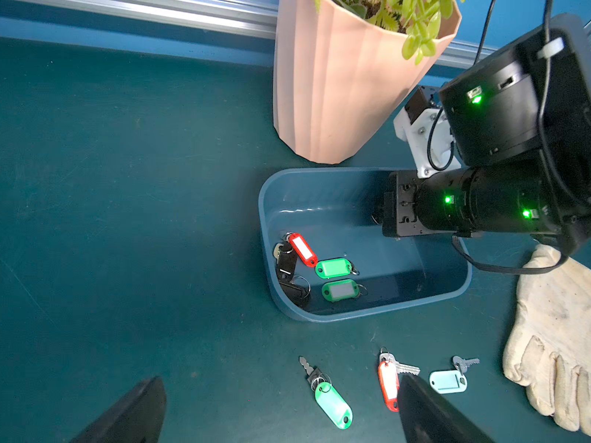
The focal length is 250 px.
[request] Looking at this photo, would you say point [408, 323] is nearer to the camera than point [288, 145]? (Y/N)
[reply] Y
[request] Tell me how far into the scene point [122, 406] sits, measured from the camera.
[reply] ~0.066 metres
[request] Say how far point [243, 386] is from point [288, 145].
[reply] ~0.290 metres
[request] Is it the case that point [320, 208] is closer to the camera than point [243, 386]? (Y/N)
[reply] N
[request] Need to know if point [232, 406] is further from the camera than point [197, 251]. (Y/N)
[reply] N
